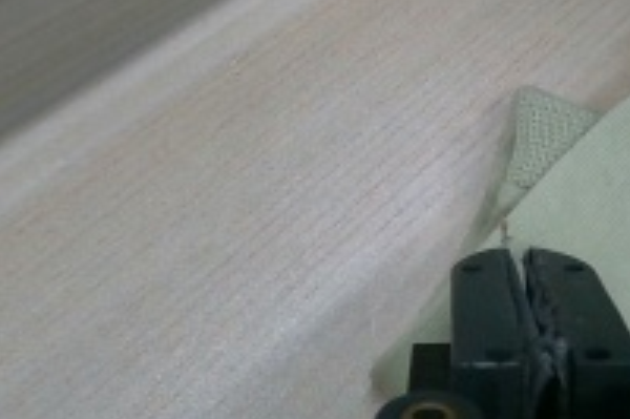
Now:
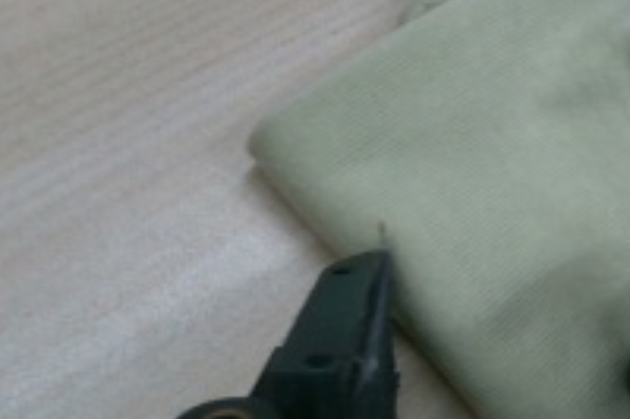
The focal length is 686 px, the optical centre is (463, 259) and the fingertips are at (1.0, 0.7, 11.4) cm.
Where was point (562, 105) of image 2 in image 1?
out of view
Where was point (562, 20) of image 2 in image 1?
out of view
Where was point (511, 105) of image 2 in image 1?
[620, 268]
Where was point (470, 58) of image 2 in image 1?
[571, 237]
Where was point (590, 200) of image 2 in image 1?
out of view
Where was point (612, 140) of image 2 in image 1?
out of view
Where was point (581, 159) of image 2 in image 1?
out of view
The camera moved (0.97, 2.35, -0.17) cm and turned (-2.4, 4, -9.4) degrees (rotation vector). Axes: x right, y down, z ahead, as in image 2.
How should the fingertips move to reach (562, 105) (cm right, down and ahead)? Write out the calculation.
Same point in image 1: out of view, so can't triangulate
Estimated depth ≈ 11.5 cm
Right of the camera = (x - centre x) * depth / focal length = (562 - 463) * 11.5 / 686 = 1.7 cm
Down from the camera = (y - centre y) * depth / focal length = (105 - 259) * 11.5 / 686 = -2.6 cm
From the fingertips = (right, down, depth) - fingertips = (1.7, -2.6, 11.5) - (1.0, 0.7, 11.4) = (0.7, -3.3, 0.1) cm
Would closing now pinch that exact spot? no
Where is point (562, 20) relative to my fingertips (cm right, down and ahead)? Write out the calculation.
Same point in image 1: out of view, so can't triangulate
Estimated depth ≈ 12.0 cm
Right of the camera = (x - centre x) * depth / focal length = (562 - 463) * 12.0 / 686 = 1.7 cm
Down from the camera = (y - centre y) * depth / focal length = (20 - 259) * 12.0 / 686 = -4.2 cm
From the fingertips = (right, down, depth) - fingertips = (1.7, -4.2, 12.0) - (1.0, 0.7, 11.4) = (0.7, -4.9, 0.6) cm
Would closing now pinch that exact spot? no
